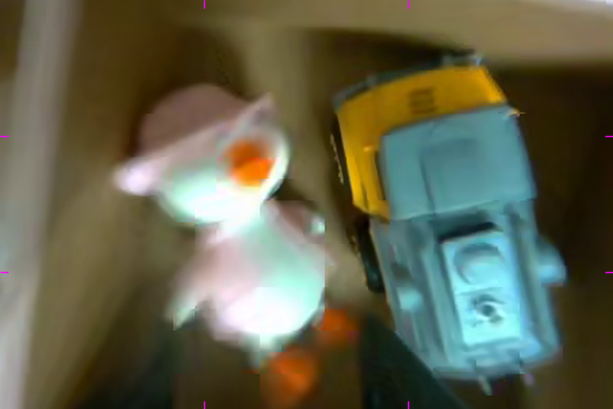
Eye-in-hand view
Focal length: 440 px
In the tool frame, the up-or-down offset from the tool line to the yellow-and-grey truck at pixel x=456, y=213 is 0.011m up.
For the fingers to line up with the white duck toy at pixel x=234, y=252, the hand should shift 0.008m to the left.
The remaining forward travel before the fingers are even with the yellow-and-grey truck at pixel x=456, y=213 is 0.040m.
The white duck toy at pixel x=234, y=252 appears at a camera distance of 0.162m.
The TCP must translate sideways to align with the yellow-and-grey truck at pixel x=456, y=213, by 0.058m to the right.
